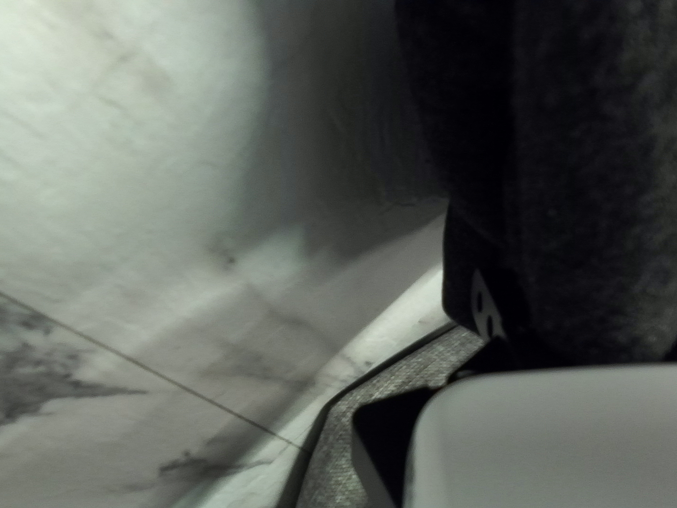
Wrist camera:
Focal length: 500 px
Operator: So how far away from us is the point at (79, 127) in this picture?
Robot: ~9.8 centimetres
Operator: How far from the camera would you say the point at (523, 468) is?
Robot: ~6.4 centimetres
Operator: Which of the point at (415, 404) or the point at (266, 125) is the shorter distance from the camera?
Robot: The point at (415, 404)
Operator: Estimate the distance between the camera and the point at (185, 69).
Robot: ~10.5 centimetres
